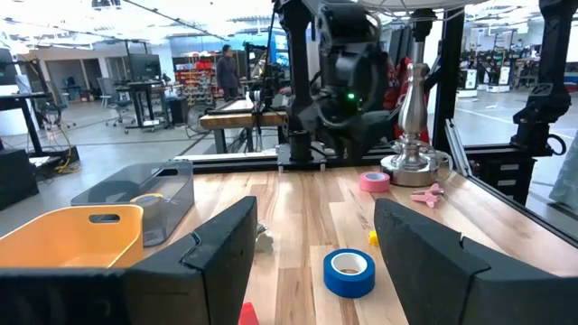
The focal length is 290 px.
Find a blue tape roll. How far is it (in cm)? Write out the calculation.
Location: (349, 283)
Endpoints: (323, 273), (374, 273)
Apparent size = 374 - 323 = 51 px
Physical size ≈ 6.3 cm
Depth = focal length · physical size / apparent size = 290 · 6.3 / 51 = 35.8 cm
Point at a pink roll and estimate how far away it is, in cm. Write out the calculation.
Location: (374, 181)
Endpoints: (359, 181), (389, 181)
Apparent size = 389 - 359 = 30 px
Physical size ≈ 6.5 cm
Depth = focal length · physical size / apparent size = 290 · 6.5 / 30 = 62.8 cm
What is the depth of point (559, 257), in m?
0.402
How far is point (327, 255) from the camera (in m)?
0.444
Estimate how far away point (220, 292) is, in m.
0.068
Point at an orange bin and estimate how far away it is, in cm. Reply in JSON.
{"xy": [79, 236], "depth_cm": 44.0}
